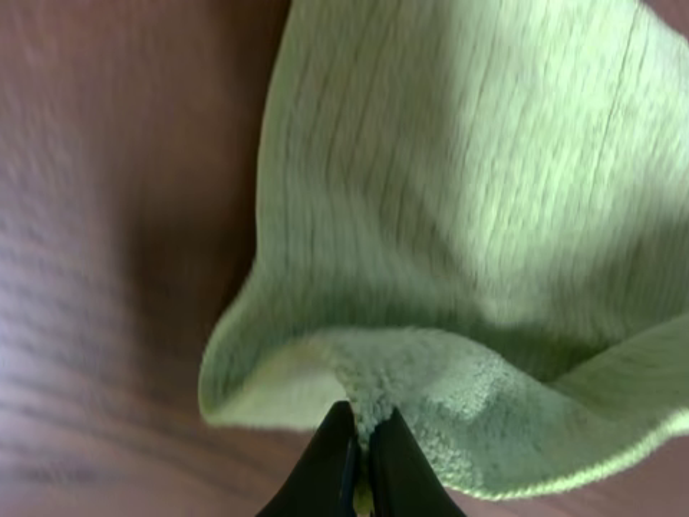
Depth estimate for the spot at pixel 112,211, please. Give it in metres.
0.125

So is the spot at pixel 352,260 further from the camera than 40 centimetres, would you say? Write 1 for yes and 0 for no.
0

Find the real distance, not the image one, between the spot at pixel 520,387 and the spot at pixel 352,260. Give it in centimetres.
7.5

